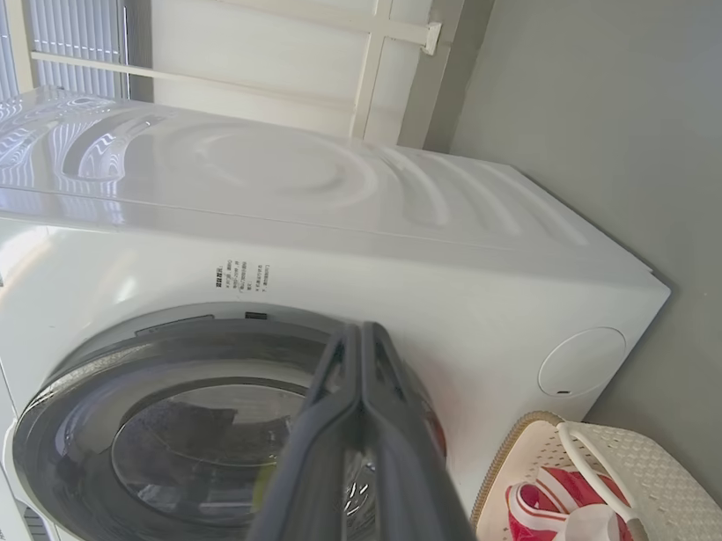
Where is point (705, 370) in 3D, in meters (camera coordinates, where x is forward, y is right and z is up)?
(0.424, 0.338, -0.099)

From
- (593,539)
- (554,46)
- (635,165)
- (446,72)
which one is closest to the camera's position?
(593,539)

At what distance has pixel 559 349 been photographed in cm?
44.3

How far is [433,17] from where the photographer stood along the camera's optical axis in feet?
3.362

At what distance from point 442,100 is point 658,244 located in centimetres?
62.6

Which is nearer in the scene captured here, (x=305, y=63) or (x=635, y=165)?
(x=635, y=165)

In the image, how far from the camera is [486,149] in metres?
0.885

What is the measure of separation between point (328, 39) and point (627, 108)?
0.713m

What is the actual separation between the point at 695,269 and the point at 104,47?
1.189 meters

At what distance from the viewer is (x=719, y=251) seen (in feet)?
1.373

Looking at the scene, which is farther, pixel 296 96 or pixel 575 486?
pixel 296 96

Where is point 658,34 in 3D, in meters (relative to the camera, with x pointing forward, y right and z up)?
(0.507, 0.354, 0.282)

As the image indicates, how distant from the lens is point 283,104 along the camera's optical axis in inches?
42.32

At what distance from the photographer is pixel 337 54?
3.391ft

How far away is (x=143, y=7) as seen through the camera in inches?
36.44

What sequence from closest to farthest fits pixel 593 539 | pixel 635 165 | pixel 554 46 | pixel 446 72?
pixel 593 539 → pixel 635 165 → pixel 554 46 → pixel 446 72

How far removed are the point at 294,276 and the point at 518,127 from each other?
614 millimetres

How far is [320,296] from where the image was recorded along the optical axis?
36.7cm

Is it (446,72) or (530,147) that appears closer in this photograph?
(530,147)

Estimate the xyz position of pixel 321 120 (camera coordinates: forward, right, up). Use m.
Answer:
(1.110, -0.102, 0.389)

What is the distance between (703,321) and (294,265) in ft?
1.331

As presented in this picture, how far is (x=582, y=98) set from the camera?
627 mm

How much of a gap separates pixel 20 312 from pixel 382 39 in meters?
0.944
